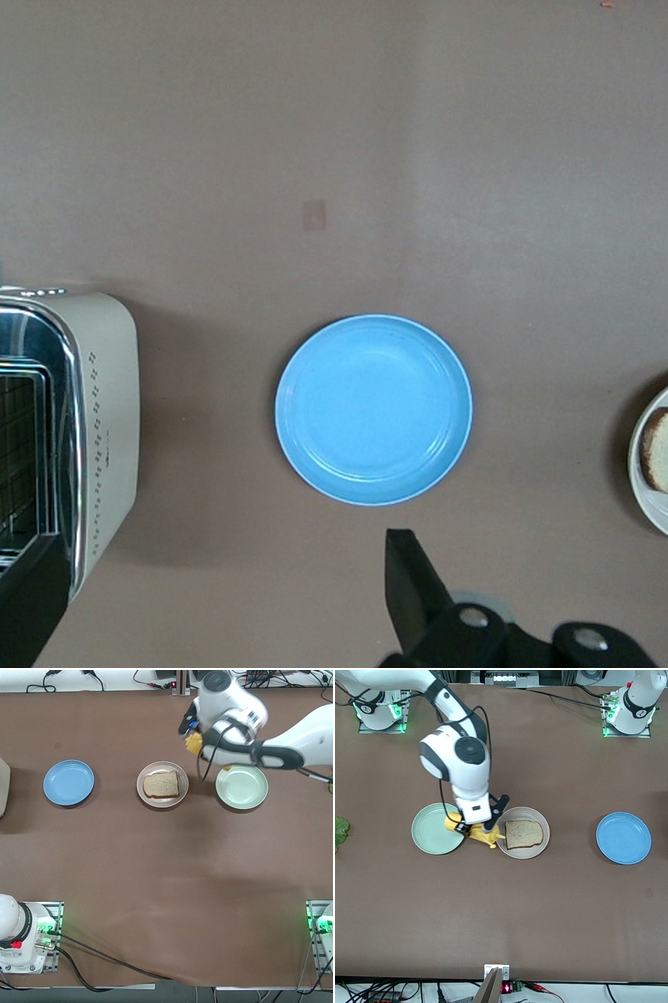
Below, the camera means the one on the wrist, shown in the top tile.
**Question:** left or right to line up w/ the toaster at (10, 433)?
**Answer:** From what I can see, left.

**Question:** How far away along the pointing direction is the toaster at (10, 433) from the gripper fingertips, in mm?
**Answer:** 242 mm or so.

